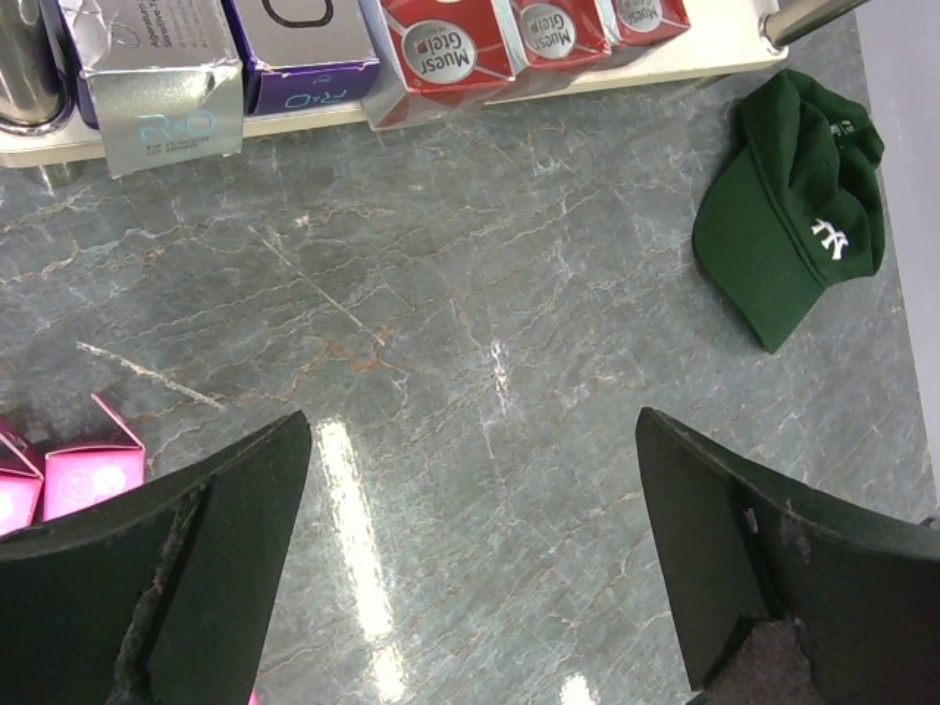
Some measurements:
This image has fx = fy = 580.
Query: How far the fingers are from the green cap seen at (790,221)? Use m. Leave out the unit.
Result: 0.405
Query: Exercise: find the lateral displacement from the fingertips to the silver toothpaste box seen at (157,62). Use m. Leave out the unit. Positive means right.
Result: -0.098
Query: I need to center on the red toothpaste box seen at (448,55). Shift left or right?
Result: left
